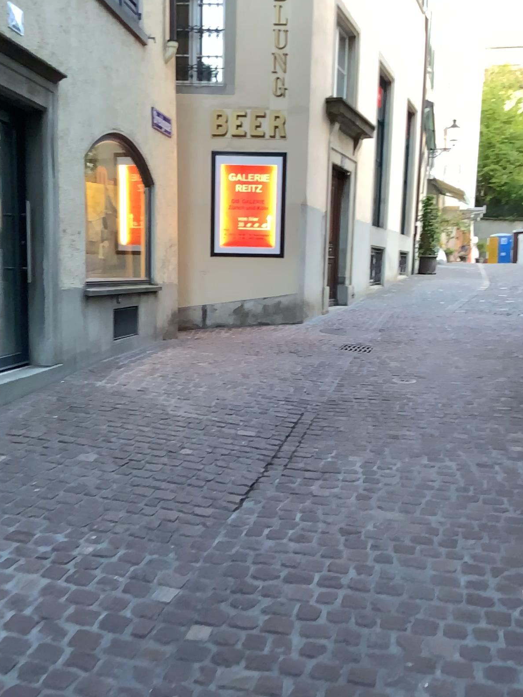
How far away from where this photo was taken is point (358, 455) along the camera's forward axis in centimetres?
410

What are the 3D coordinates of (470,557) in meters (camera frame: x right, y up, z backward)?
(0.84, -0.84, -2.82)

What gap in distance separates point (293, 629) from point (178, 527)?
3.00 ft

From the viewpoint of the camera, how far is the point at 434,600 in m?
2.50

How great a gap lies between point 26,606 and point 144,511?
35.6 inches

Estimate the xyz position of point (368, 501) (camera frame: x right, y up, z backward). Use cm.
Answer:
(52, -75, -342)

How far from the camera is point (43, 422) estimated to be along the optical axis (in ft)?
14.5

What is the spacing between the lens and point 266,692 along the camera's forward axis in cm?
200

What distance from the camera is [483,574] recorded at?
2.68m

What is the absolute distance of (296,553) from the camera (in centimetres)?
287

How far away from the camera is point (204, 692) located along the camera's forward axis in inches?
78.7

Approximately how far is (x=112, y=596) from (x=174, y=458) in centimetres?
150

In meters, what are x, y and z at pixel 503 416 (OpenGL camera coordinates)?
(1.68, -0.47, -4.88)

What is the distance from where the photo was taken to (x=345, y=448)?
4.22 meters

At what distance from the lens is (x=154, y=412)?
4.81 meters
